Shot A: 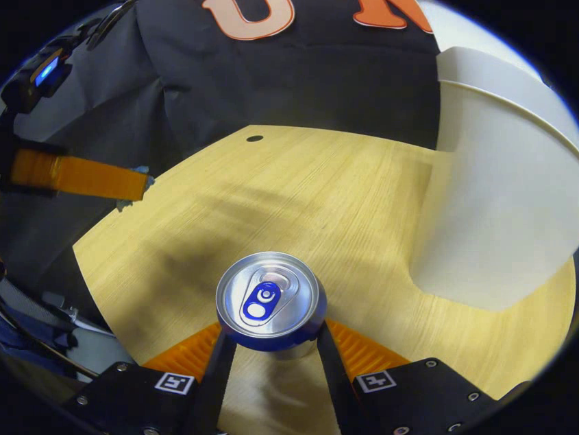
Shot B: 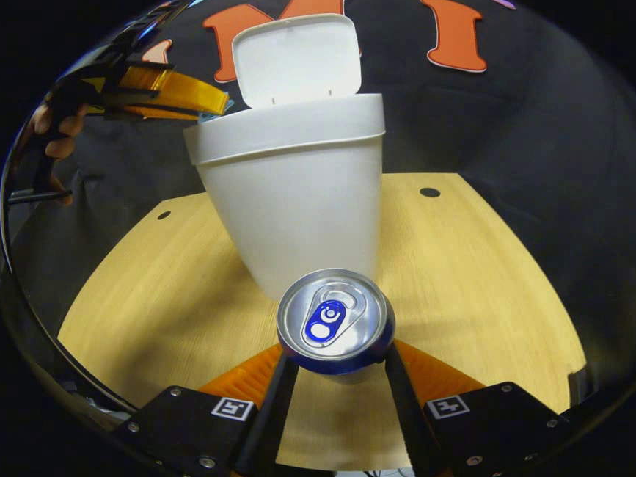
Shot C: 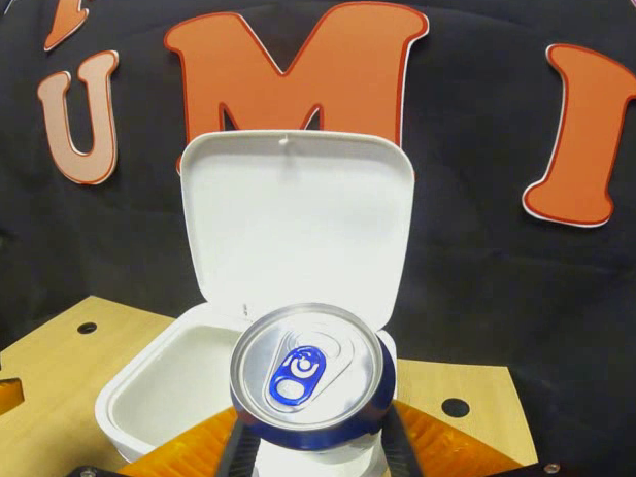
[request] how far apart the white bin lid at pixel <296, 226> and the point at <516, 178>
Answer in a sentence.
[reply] distance from the white bin lid at pixel <296, 226> to the point at <516, 178> is roughly 30.0 centimeters
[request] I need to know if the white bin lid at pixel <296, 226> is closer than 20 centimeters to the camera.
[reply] nope
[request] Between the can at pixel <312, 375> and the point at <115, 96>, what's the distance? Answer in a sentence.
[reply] In the real scene, the can at pixel <312, 375> and the point at <115, 96> are separated by 54.8 centimeters, point to point.
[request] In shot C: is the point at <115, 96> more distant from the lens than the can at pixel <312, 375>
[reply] yep
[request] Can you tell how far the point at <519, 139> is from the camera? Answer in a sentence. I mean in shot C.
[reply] The distance between the camera and the point at <519, 139> comes out to 33.3 centimeters.
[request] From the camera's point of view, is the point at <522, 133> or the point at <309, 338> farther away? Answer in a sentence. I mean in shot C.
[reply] Out of the point at <309, 338> and the point at <522, 133>, the one further from the camera is the point at <522, 133>.
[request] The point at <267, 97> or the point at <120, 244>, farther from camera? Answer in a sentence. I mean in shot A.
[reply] Between the point at <267, 97> and the point at <120, 244>, the one lying at greater depth is the point at <267, 97>.
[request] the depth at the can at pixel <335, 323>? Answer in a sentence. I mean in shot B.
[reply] The estimated depth of the can at pixel <335, 323> from the camera is 10.4 centimeters.
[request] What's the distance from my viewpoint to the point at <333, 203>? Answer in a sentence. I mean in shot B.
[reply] The distance from the camera to the point at <333, 203> is 21.0 centimeters.
